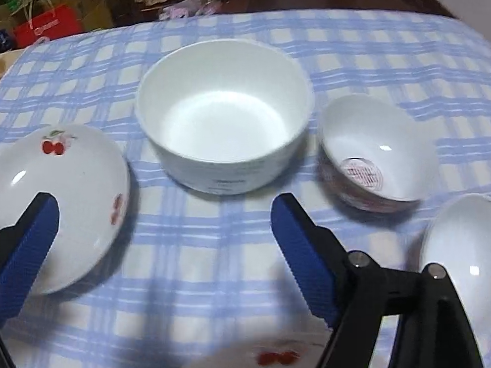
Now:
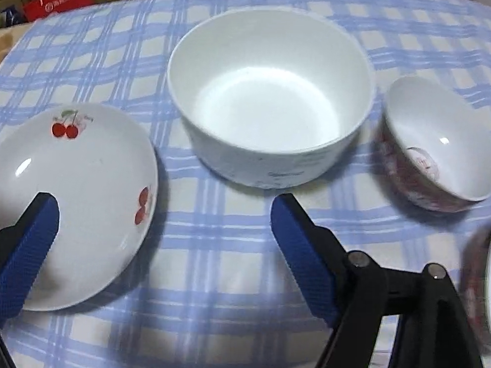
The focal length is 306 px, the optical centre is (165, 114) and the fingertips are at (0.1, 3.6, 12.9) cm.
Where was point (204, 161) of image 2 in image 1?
[168, 172]
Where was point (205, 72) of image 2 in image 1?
[172, 97]
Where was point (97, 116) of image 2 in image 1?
[80, 136]
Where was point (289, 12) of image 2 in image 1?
[245, 42]
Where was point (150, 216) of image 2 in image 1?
[122, 218]
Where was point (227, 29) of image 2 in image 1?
[191, 59]
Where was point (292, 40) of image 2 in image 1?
[247, 67]
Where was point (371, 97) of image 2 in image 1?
[307, 115]
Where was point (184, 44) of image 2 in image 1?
[152, 73]
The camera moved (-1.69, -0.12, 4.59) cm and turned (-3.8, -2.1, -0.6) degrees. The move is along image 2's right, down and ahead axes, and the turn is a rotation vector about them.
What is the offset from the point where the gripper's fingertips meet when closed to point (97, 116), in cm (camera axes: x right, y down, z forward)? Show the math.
Same point in image 1: (80, 136)
Lens distortion: small
Without the rotation = (80, 136) rotated by (3.8, 2.1, 0.6) degrees = (92, 115)
Disparity in x = 92 - 97 = -5 px, too small to triangulate
Depth by eye ≈ 27.6 cm
Right of the camera ≈ -6.3 cm
Down from the camera ≈ 0.3 cm
From the fingertips = (right, down, depth) - fingertips = (-6.3, 0.3, 27.6) - (0.1, 3.6, 12.9) = (-6.4, -3.3, 14.7) cm
Between the fingers? no
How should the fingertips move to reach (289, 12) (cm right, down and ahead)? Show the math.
Same point in image 1: (245, 42)
Lens distortion: too large to triangulate
Depth by eye ≈ 23.4 cm
Right of the camera ≈ 10.6 cm
Down from the camera ≈ -8.7 cm
From the fingertips = (right, down, depth) - fingertips = (10.6, -8.7, 23.4) - (0.1, 3.6, 12.9) = (10.5, -12.3, 10.5) cm
Between the fingers? no
